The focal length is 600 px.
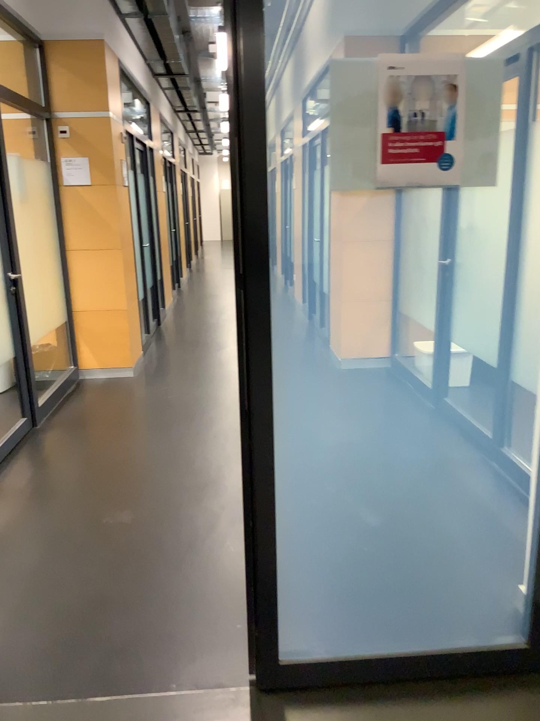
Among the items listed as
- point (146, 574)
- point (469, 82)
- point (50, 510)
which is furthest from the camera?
point (50, 510)

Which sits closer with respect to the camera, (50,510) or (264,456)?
(264,456)

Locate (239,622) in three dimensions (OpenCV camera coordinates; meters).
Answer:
(-0.10, 0.94, 2.08)

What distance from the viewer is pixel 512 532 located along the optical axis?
5.52ft

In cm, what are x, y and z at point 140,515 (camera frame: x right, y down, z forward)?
(-60, 77, 281)

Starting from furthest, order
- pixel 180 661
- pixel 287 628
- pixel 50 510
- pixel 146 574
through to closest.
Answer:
pixel 50 510 → pixel 146 574 → pixel 180 661 → pixel 287 628

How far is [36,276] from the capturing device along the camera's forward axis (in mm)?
3879

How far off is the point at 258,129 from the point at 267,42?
19 centimetres

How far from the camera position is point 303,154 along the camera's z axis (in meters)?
1.42

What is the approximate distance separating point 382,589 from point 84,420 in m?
2.86

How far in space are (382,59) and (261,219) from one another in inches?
18.1

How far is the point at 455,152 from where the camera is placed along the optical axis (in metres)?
1.41

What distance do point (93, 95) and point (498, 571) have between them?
4389 mm

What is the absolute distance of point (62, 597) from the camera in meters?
2.24

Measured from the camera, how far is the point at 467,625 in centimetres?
178

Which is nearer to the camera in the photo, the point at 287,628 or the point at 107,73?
the point at 287,628

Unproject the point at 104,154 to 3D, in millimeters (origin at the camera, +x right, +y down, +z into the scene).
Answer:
(-1286, -1540, 4652)

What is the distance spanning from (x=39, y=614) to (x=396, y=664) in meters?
1.26

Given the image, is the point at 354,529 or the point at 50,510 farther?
the point at 50,510

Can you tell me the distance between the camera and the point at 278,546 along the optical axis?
1.65m

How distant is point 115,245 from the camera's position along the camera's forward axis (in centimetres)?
480

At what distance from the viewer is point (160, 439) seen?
3709 millimetres

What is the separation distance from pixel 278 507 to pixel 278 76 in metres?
1.08
